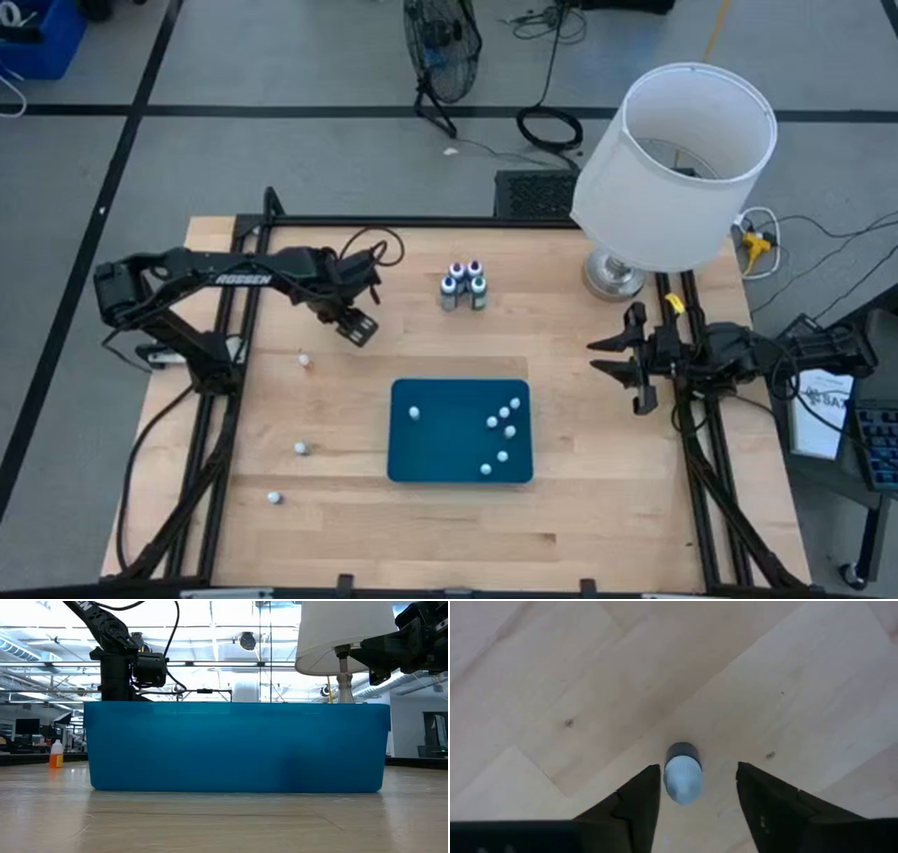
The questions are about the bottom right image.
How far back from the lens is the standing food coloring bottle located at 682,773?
About 10.0 centimetres.
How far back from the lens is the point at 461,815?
About 14.3 centimetres.
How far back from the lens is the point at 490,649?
About 12.1 centimetres.
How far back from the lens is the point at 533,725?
About 12.9 centimetres.
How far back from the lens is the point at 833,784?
About 13.0 centimetres.
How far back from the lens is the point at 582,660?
About 12.0 centimetres.
